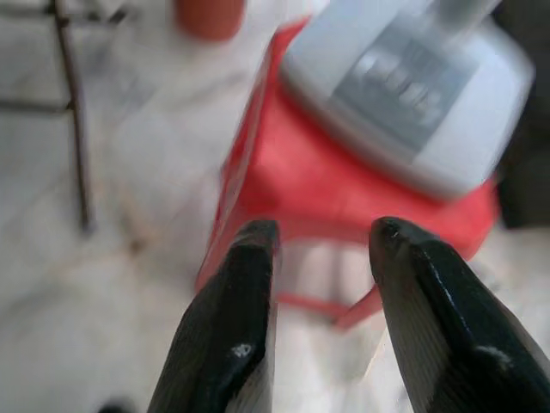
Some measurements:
How much distance separates the camera from point (x=323, y=190)? Use a full sentence.
The depth of point (x=323, y=190) is 32.5 cm.

How much distance separates the camera from point (x=191, y=74)? Use a full sentence.
The depth of point (x=191, y=74) is 90.2 cm.

How much distance separates the camera from point (x=348, y=271)? Use a full sentence.
The depth of point (x=348, y=271) is 79.4 cm.

How much distance separates the camera from point (x=141, y=268)? Use a full sentence.
The depth of point (x=141, y=268) is 74.2 cm.

How much distance separates the camera from point (x=63, y=21)? Use a full sentence.
The depth of point (x=63, y=21) is 57.6 cm.

